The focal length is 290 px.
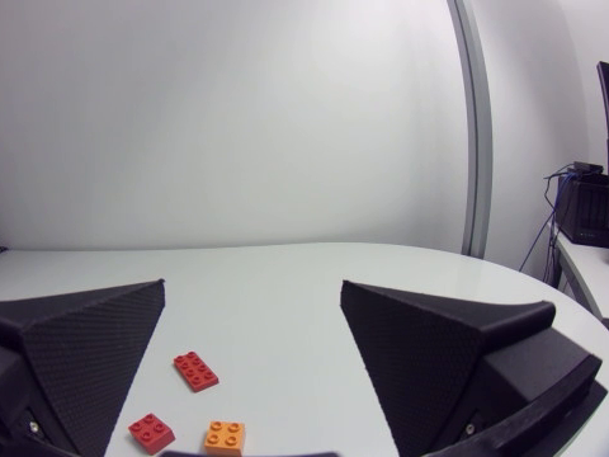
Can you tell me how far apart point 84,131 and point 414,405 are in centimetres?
93.7

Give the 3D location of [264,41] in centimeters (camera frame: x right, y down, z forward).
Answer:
(-9.0, -50.8, 66.3)

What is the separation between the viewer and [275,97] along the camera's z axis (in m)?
0.713

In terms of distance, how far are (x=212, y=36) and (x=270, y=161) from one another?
396 millimetres

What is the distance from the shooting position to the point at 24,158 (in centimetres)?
59.9

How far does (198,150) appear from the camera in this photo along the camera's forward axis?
0.715 meters

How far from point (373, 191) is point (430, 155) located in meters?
0.229

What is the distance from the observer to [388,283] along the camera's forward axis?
54.3 cm

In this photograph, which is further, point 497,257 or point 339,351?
point 497,257

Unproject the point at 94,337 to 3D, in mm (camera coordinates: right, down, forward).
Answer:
(-54, 30, 58)

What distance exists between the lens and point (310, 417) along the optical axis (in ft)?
0.813

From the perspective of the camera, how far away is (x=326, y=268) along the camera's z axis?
24.85 inches

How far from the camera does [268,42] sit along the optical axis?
66.6 centimetres

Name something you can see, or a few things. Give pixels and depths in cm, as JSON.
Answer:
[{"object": "long red brick", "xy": [196, 370], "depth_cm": 29.5}, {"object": "orange brick", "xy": [225, 437], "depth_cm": 19.7}]

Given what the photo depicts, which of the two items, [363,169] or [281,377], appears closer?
[281,377]

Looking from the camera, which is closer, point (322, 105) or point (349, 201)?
point (322, 105)

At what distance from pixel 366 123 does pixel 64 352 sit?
32.69 inches

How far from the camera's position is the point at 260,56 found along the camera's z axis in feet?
2.211
